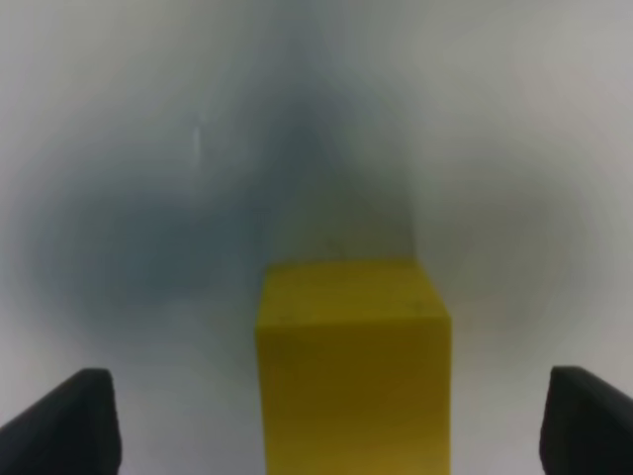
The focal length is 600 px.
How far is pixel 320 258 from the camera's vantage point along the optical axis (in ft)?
0.574

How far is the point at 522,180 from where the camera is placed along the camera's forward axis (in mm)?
171

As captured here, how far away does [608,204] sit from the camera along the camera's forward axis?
174 millimetres

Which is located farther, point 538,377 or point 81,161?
point 538,377

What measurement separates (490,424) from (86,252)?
134 mm

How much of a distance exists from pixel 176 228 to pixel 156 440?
7.0 centimetres

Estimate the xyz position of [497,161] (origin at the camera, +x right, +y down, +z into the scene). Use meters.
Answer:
(0.051, -0.020, 0.169)

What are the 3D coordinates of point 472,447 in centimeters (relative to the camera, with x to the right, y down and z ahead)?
(5.0, 6.9, 19.5)

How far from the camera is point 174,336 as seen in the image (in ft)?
0.593

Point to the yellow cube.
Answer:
(351, 367)

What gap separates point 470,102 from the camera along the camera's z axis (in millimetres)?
165

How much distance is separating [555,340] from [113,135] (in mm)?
143

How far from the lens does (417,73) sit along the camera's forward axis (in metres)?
0.162

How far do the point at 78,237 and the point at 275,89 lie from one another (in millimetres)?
69

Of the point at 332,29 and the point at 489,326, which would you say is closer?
the point at 332,29

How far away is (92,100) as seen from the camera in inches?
6.36

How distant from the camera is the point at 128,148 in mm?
165
